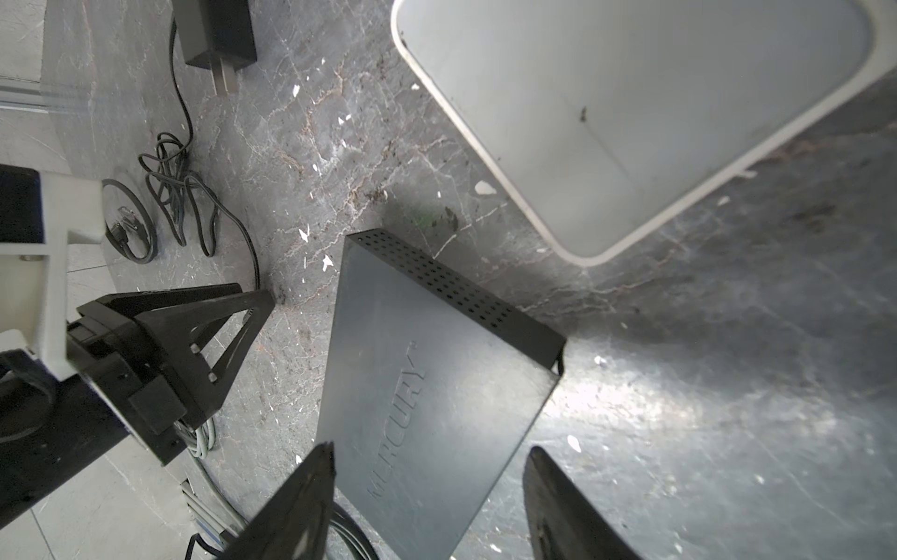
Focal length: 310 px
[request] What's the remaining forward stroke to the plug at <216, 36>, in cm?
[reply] 14.3 centimetres.
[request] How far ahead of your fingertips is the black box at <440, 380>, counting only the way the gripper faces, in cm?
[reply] 3.8 centimetres.
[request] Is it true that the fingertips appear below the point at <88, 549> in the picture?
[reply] No.
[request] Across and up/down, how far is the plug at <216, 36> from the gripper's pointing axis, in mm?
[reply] Left: 110 millimetres and up: 121 millimetres.
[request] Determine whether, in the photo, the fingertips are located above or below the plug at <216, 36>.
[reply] Below.
